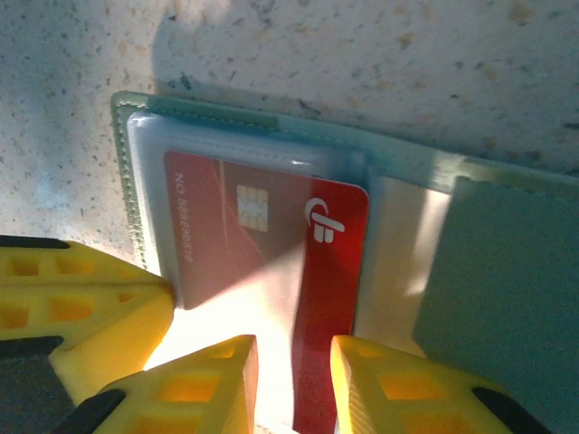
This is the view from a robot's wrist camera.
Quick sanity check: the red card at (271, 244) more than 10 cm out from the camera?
No
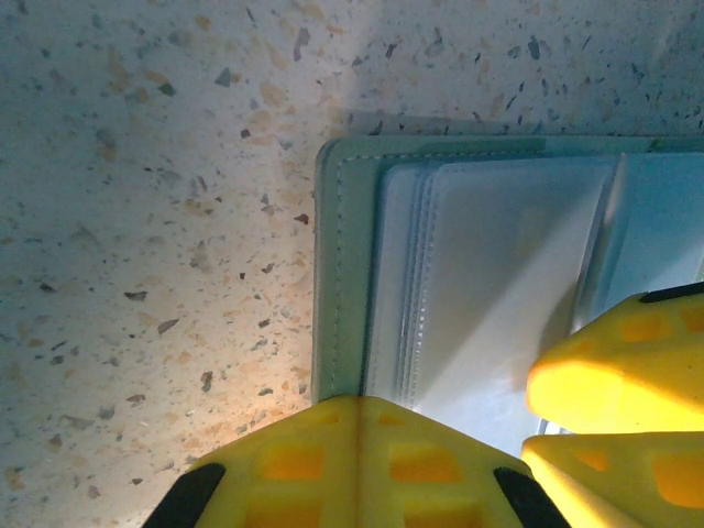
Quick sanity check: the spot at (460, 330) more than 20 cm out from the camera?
No
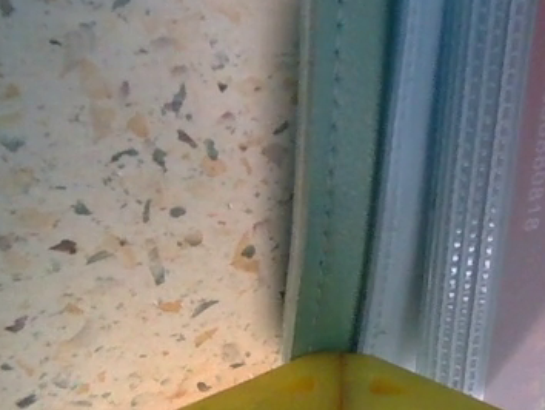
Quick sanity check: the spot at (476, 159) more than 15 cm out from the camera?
No
